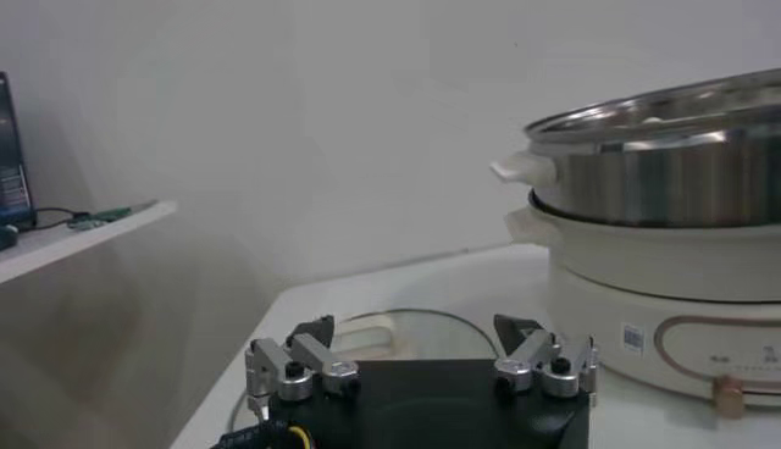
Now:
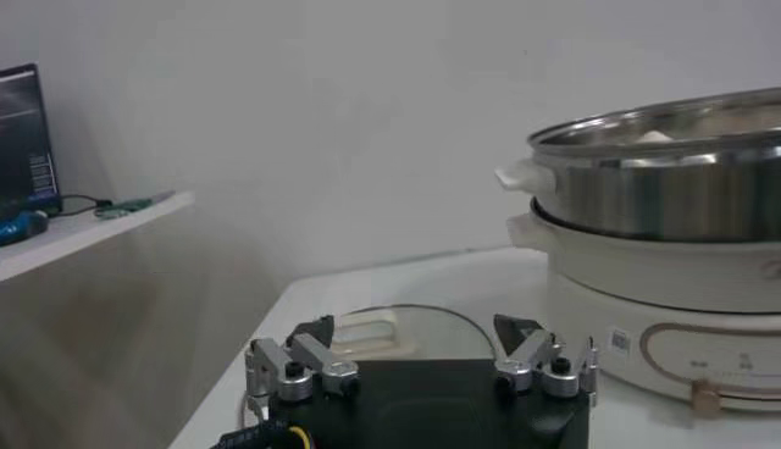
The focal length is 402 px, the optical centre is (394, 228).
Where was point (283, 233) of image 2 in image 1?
[272, 240]
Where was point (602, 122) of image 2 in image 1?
[599, 112]
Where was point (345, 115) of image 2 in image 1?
[332, 115]
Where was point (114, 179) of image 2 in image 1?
[93, 191]
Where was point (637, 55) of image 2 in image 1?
[629, 44]
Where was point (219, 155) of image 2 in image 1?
[202, 162]
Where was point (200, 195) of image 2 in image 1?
[185, 204]
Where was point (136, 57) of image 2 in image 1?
[112, 63]
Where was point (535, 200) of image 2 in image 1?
[533, 193]
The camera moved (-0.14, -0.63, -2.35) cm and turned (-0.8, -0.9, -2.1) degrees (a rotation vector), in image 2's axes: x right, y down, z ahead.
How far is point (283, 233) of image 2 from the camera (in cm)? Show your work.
Same point in image 1: (272, 240)
Lens distortion: small
With the camera's turn undone = (272, 240) rotated by (0.8, 0.9, 2.1) degrees = (279, 230)
Disparity in x = 279 − 283 = -4 px, too small to triangulate
Estimated depth ≈ 76.6 cm
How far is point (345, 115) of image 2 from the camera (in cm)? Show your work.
Same point in image 1: (332, 115)
Lens distortion: small
With the camera's turn undone = (332, 115) rotated by (0.8, 0.9, 2.1) degrees = (342, 107)
Disparity in y = 107 − 115 = -8 px, too small to triangulate
Estimated depth ≈ 69.3 cm
